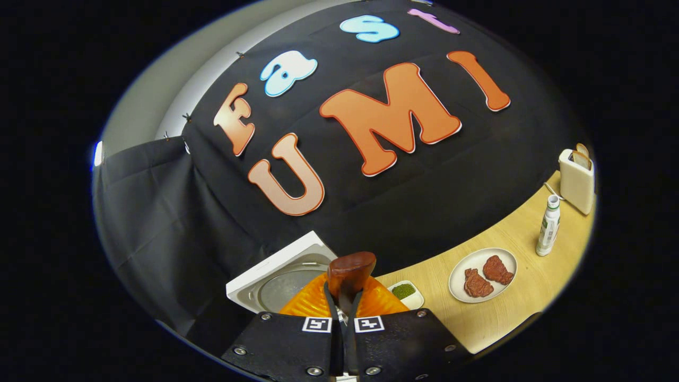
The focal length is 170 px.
**Please compare the spoon seen at (350,270) and pixel (201,154) and say which is nearer to the camera. Answer in a sentence.**
Measured from the camera, the closer of the spoon seen at (350,270) and pixel (201,154) is the spoon seen at (350,270).

**Tell me: pixel (380,102) or pixel (432,303), which is nearer the camera? Answer in a sentence.**
Comparing how far pixel (380,102) and pixel (432,303) are from the camera, the nearer is pixel (432,303).

**What is the distance between the camera and pixel (339,200), in millimeters? No need to be exact. Answer in a sentence.**
Pixel (339,200) is at a depth of 590 mm.

**So how far away from us is pixel (445,296) in this picture, in millimeters? No need to be exact. Answer in a sentence.**
Pixel (445,296) sits 319 mm from the camera.

**What distance separates the spoon seen at (350,270) from pixel (201,154), in millimeters? No need to be exact. Answer in a sentence.**
The direct distance between the spoon seen at (350,270) and pixel (201,154) works out to 1091 mm.

